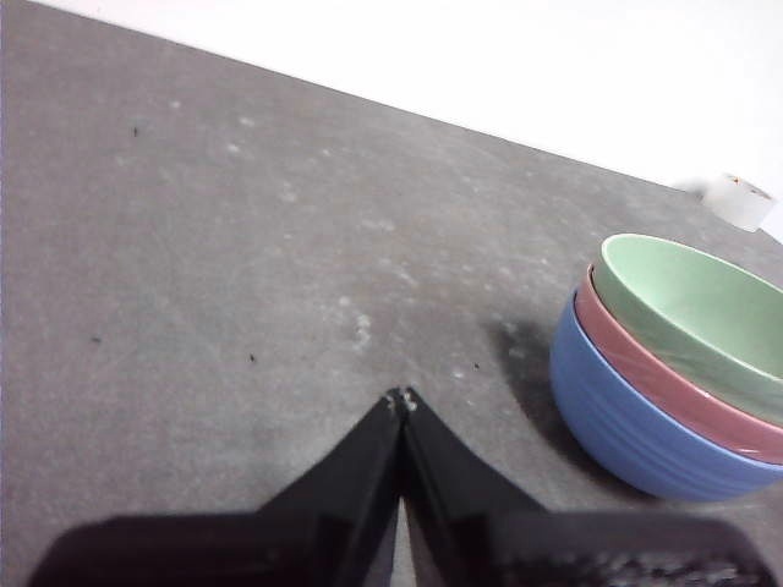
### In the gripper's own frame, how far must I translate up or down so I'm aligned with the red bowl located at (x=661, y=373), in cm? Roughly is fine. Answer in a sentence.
The up/down move of the end effector in its own frame that lines it up with the red bowl located at (x=661, y=373) is 5 cm down.

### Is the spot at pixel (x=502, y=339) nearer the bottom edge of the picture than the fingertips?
No.

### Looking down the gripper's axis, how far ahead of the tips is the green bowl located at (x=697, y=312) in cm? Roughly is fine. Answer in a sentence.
Along where the gripper points, the separation between its tips and the green bowl located at (x=697, y=312) is 24 cm.

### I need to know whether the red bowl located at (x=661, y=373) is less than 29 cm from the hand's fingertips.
Yes.

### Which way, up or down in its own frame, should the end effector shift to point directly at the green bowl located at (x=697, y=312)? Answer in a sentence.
To aim directly at the green bowl located at (x=697, y=312), the end effector must shift, in its own frame, down.

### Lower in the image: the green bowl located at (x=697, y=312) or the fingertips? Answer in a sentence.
The fingertips are lower in the image.

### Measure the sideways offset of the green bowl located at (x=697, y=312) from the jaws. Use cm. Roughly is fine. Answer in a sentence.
The horizontal offset in the image from the tool tip to the green bowl located at (x=697, y=312) is 20 cm to the right.

